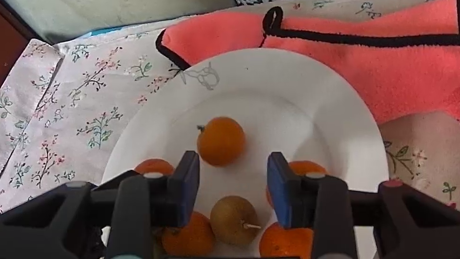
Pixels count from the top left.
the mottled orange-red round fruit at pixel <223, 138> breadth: 3.0 centimetres.
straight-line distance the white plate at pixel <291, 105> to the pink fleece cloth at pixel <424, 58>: 8.8 centimetres.
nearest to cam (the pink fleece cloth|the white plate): The pink fleece cloth.
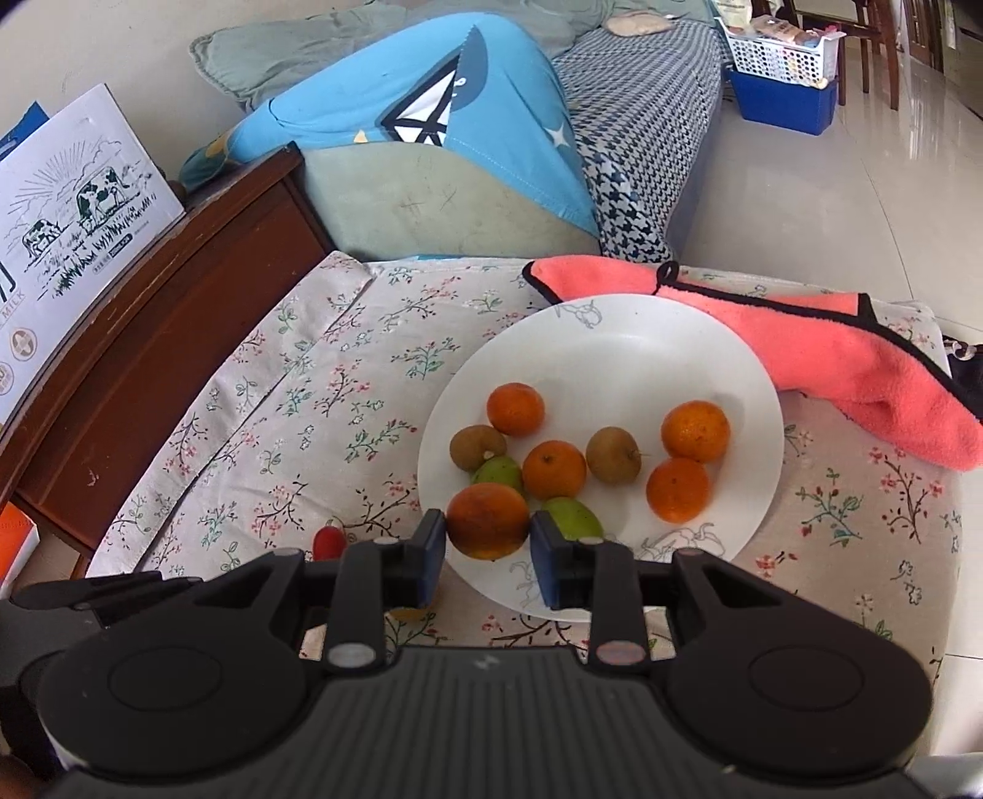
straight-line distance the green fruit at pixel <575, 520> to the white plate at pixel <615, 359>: 11.6 centimetres.
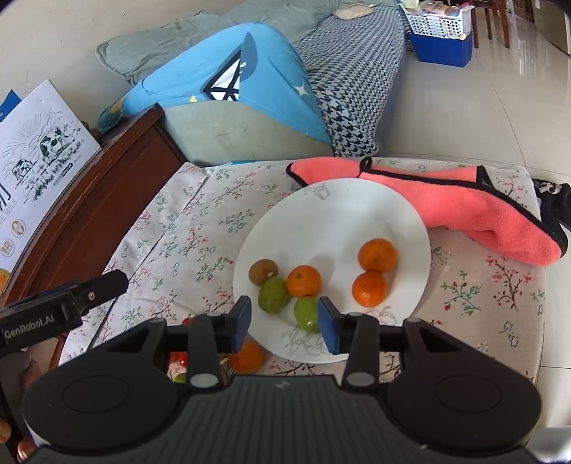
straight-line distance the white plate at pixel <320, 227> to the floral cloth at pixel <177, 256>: 22.0 centimetres.
